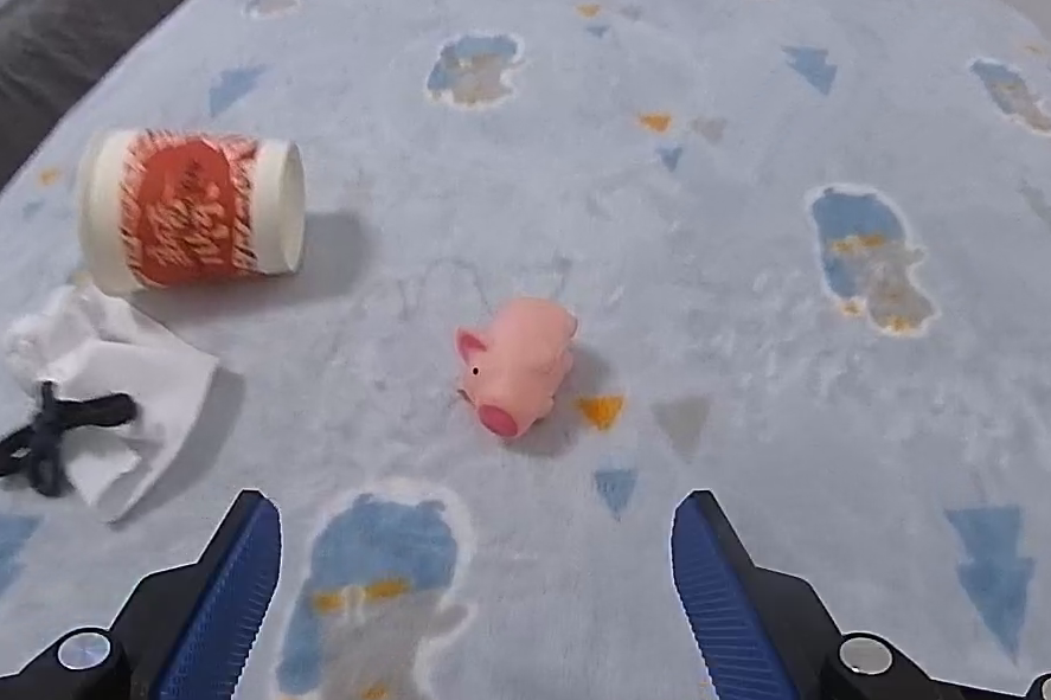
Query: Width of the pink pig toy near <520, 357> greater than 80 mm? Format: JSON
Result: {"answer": false}
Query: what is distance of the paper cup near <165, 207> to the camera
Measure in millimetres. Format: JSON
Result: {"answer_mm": 252}
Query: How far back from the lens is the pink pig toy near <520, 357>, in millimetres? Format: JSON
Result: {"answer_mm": 221}
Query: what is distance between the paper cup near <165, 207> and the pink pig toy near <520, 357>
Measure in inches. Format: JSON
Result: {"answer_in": 5.7}
